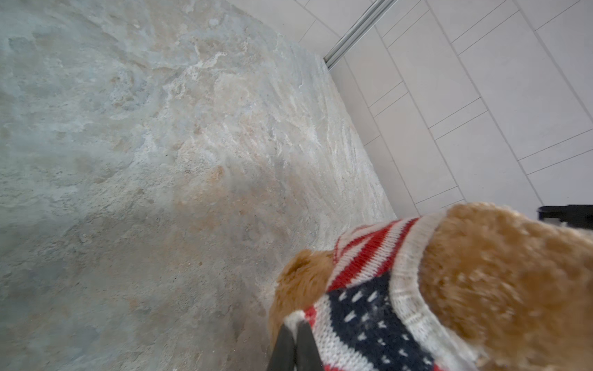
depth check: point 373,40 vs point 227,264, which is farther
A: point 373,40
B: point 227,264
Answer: A
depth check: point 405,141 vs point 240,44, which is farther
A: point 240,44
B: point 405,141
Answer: B
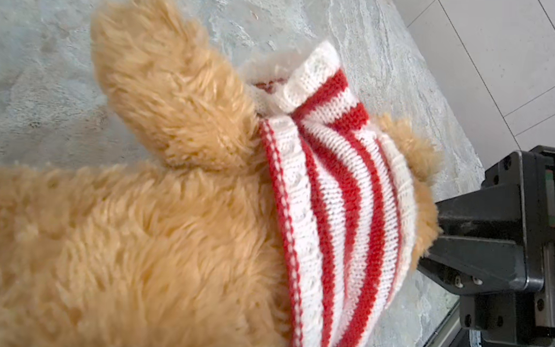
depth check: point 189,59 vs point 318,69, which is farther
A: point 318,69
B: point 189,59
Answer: A
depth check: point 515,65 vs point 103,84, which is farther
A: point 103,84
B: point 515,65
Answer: B
